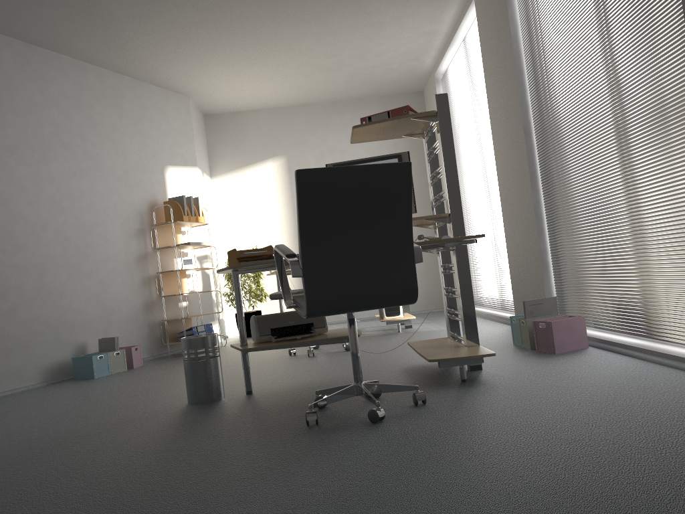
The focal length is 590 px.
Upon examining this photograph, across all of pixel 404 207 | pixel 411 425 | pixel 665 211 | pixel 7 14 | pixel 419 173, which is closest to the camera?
pixel 411 425

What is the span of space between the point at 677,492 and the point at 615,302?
223 centimetres

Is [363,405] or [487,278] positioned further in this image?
[487,278]

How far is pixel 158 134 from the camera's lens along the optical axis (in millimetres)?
6624

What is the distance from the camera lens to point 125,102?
6231 millimetres

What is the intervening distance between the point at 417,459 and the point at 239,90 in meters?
6.08

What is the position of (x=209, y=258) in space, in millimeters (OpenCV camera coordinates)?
(-1625, 20, 7258)

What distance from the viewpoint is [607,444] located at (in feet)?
5.94

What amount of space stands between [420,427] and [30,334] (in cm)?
393

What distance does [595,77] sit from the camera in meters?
3.39

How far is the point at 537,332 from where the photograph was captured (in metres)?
3.67

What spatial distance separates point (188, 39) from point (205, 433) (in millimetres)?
4190

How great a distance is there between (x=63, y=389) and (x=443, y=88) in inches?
207

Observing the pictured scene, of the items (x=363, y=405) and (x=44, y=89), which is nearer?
(x=363, y=405)

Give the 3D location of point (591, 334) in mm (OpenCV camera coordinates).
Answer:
(1589, 494, 3792)

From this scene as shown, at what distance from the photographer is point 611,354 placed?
10.8 feet

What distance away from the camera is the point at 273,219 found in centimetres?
797

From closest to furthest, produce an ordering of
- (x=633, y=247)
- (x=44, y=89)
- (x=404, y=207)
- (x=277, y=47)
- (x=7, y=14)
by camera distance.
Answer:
1. (x=404, y=207)
2. (x=633, y=247)
3. (x=7, y=14)
4. (x=44, y=89)
5. (x=277, y=47)

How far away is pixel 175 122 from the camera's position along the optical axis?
6.92 metres

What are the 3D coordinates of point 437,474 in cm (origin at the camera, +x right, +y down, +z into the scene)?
(28, 63, 173)

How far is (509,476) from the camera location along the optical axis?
1649 millimetres

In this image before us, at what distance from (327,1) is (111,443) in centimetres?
405
